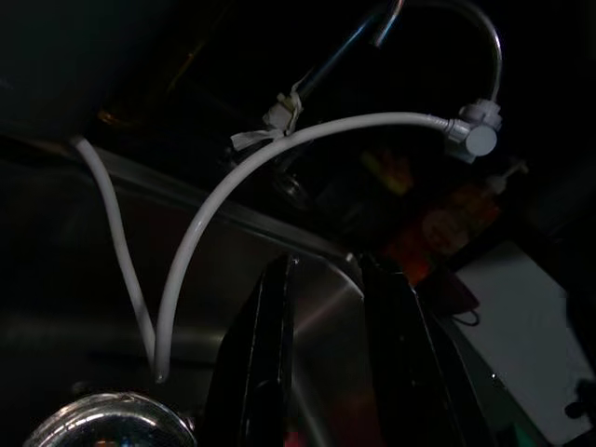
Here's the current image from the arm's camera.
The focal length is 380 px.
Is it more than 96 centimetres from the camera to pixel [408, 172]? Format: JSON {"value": false}
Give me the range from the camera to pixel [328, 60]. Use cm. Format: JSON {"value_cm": 39.9}
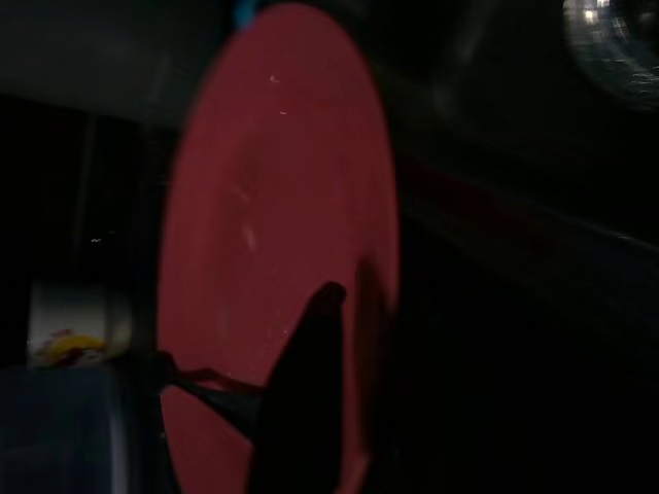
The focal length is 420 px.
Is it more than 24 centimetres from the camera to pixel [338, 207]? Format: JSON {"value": false}
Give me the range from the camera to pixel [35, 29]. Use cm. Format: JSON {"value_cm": 21.0}
